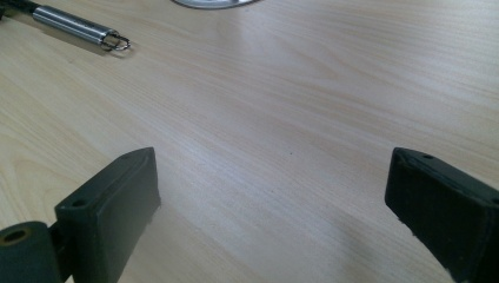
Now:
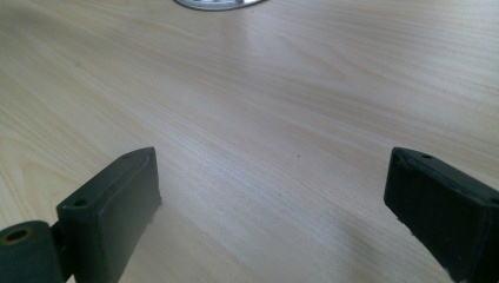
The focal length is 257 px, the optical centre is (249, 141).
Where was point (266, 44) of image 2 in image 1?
[260, 42]
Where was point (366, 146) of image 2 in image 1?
[357, 144]
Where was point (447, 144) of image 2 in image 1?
[435, 142]
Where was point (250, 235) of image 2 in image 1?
[242, 230]
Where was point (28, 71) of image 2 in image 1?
[20, 67]
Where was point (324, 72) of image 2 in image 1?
[317, 71]
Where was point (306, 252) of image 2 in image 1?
[297, 247]
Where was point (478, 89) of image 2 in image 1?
[465, 89]
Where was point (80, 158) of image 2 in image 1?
[73, 155]
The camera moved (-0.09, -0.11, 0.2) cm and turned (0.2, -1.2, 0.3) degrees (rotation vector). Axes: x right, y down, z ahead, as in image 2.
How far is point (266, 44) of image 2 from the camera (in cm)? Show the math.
In image 1: (260, 42)
Lens distortion: small
Corrected for the turn = (260, 42) rotated by (-0.2, 1.2, -0.3) degrees = (265, 43)
Parallax in x = 265 - 266 = -1 px, too small to triangulate
Estimated depth ~ 20.4 cm
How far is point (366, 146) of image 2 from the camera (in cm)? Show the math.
In image 1: (357, 144)
Lens distortion: small
Corrected for the turn = (357, 144) rotated by (-0.2, 1.2, -0.3) degrees = (363, 144)
Parallax in x = 363 - 366 = -3 px, too small to triangulate
Estimated depth ~ 14.4 cm
